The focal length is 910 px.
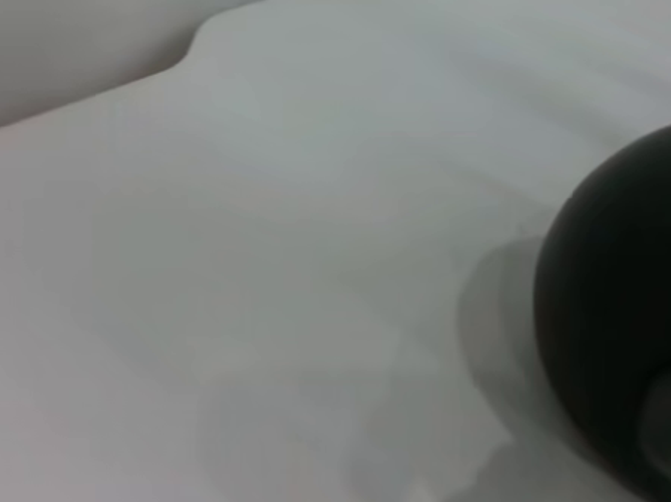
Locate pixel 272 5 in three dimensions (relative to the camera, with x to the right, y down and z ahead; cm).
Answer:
(-3.1, -12.0, 44.7)

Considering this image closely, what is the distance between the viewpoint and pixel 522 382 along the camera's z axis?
285 millimetres

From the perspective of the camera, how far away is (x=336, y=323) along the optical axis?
0.288 meters

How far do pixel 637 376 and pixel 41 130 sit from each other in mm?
233

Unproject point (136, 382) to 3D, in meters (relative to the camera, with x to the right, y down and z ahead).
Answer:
(-0.056, 0.037, 0.254)

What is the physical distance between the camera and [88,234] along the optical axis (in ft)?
0.981

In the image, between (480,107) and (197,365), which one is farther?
(480,107)

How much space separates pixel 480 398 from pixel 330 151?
128 millimetres

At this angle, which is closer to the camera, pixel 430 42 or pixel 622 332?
pixel 622 332

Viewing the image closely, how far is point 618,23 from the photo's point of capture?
1.673ft

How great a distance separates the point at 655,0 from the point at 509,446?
1.226 feet

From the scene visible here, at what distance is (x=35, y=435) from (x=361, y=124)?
0.198 metres

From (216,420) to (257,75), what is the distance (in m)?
0.193

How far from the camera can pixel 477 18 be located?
47.9 centimetres

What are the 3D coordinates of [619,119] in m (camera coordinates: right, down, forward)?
(0.128, -0.059, 0.424)

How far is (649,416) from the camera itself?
21.5cm

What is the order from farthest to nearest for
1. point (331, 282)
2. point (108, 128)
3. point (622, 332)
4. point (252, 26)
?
point (252, 26) → point (108, 128) → point (331, 282) → point (622, 332)

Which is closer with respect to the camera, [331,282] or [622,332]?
[622,332]

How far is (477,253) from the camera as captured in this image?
1.078 feet

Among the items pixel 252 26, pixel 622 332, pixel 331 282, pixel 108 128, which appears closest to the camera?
pixel 622 332

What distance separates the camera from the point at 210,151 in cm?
35.0

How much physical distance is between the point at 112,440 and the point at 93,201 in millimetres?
105

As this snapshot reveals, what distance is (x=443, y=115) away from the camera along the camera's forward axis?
398 millimetres
